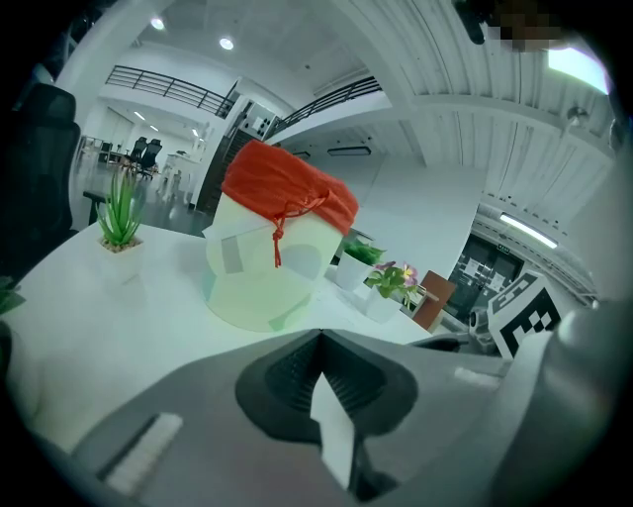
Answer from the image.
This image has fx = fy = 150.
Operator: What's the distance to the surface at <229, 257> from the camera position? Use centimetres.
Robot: 13.5
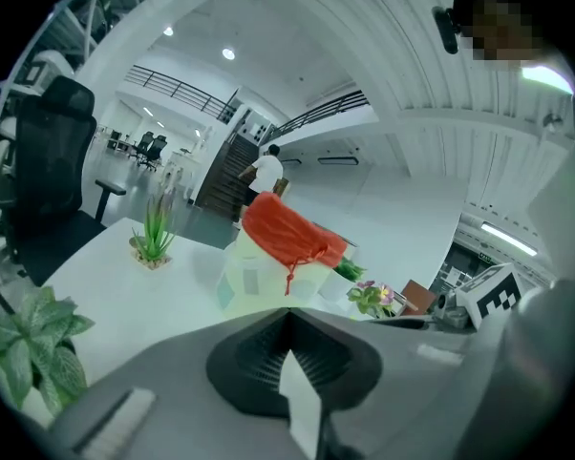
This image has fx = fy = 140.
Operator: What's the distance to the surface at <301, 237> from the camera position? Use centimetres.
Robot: 16.8
